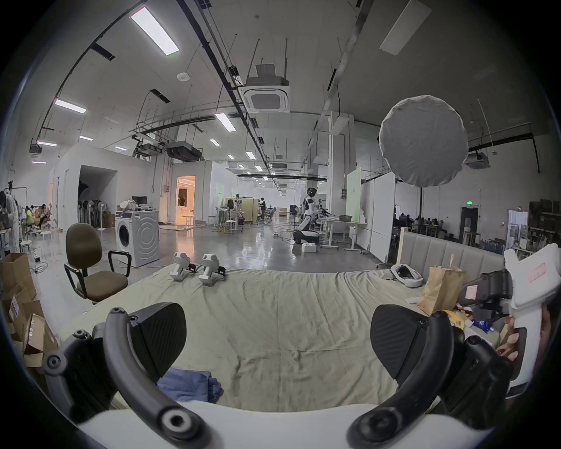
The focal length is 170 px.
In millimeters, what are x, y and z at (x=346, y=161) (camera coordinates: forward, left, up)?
(5883, -2587, 2504)

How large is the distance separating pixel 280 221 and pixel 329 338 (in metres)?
6.71

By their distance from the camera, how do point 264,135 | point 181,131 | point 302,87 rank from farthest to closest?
point 264,135 > point 181,131 > point 302,87

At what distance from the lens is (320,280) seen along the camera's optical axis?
107.6 centimetres

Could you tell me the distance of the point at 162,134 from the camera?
508.4cm

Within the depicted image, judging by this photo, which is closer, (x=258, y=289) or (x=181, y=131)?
(x=258, y=289)

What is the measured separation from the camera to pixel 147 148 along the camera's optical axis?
16.271 ft

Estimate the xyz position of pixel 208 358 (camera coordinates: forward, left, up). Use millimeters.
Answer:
(379, 228, -421)

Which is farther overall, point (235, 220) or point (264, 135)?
point (264, 135)

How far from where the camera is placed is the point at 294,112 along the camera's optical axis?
5.81 m

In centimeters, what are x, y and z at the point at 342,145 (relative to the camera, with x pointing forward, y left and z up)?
(584.2, -247.9, 317.5)

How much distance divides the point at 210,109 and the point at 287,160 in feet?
13.57

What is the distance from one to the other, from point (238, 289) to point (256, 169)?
7339 millimetres

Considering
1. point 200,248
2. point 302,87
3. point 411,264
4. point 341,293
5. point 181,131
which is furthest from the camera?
point 181,131

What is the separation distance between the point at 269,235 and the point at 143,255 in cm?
405.2

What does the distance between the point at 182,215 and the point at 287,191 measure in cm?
490.6

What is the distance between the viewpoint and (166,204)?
6406mm

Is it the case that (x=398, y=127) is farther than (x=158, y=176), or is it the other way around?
(x=158, y=176)

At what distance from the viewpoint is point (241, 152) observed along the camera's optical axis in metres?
7.38

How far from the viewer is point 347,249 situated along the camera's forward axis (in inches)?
157.43

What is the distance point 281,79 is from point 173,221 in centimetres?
681.3

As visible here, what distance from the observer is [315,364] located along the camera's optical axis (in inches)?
15.58

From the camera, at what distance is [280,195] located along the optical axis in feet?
24.32
